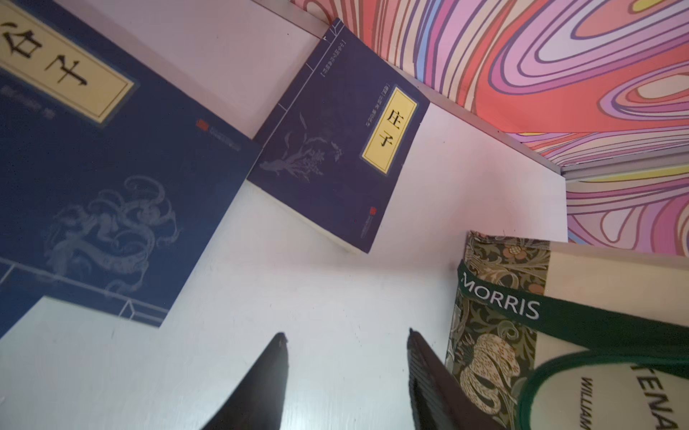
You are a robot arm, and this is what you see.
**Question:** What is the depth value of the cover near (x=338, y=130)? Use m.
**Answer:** roughly 0.23 metres

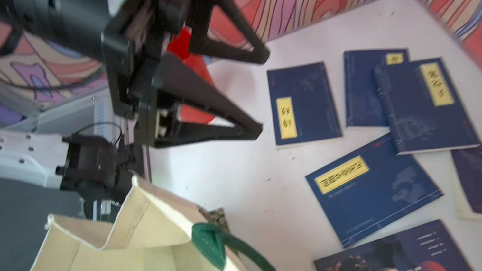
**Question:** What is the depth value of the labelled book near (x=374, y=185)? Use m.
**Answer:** roughly 0.39 metres

